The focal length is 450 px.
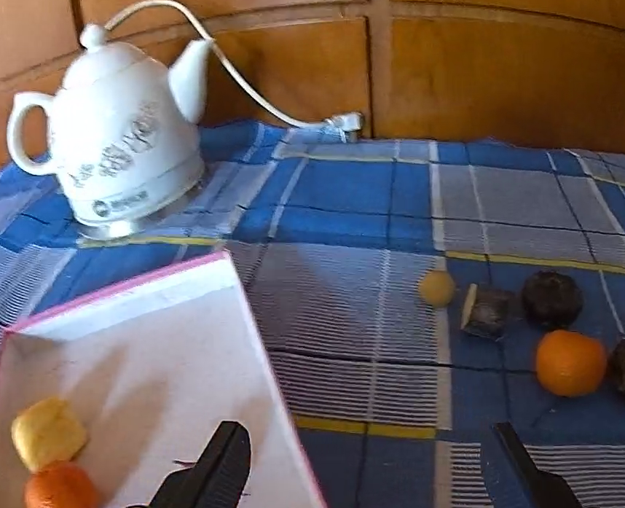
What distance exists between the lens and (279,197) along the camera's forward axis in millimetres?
410

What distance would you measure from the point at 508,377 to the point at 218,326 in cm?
18.3

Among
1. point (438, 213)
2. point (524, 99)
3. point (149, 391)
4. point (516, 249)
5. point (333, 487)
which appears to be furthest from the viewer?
point (524, 99)

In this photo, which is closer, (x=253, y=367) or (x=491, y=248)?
(x=253, y=367)

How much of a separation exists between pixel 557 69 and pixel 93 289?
1.745 feet

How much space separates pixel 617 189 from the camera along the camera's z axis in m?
0.395

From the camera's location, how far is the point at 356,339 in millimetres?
271

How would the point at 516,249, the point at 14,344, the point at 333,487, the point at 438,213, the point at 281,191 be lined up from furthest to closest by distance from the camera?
the point at 281,191 > the point at 438,213 > the point at 516,249 > the point at 14,344 > the point at 333,487

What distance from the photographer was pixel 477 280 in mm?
305

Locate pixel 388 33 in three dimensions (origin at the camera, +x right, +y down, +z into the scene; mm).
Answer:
(79, -253, 459)

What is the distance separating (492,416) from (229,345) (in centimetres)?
16.1

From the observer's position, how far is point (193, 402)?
23.9 cm

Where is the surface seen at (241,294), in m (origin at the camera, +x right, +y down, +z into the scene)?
(-0.043, 0.023, 0.265)

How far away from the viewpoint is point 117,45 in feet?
1.185

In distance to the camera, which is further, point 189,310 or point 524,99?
point 524,99

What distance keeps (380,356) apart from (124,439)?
160mm

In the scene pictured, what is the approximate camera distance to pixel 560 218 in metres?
0.358

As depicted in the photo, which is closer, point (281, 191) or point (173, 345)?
point (173, 345)

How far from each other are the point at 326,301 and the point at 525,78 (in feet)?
1.214

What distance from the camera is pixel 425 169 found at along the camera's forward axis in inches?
17.29

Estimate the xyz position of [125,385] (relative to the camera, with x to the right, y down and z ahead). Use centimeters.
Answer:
(-11.9, 7.8, 25.5)

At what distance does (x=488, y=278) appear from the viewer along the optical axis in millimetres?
305

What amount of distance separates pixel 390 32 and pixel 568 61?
210 mm
